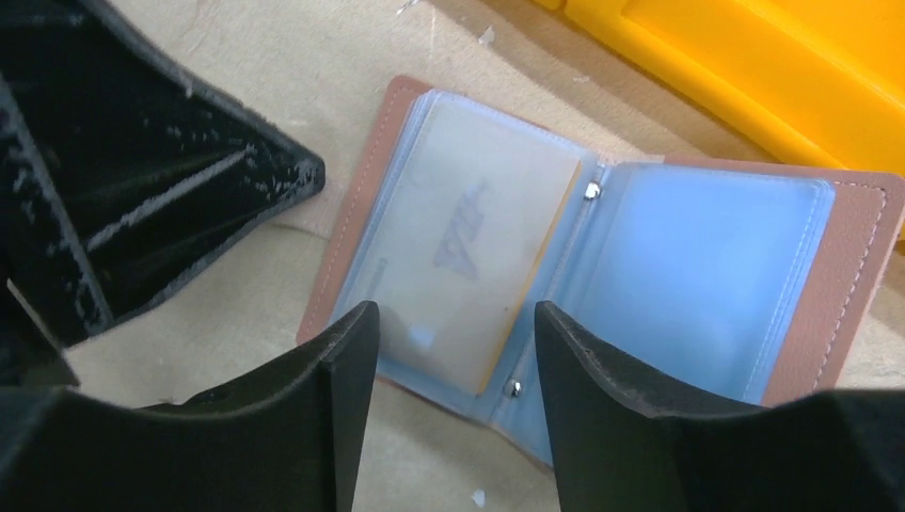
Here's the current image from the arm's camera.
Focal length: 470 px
Tell me the sideways offset of the card holder at (x=854, y=277) relative to the end effector.
A) 9.1cm left
B) 9.1cm right
-> B
What's the depth to the card holder at (x=854, y=277)?
A) 6.0cm
B) 18.0cm
C) 31.3cm
D) 10.4cm
-> D
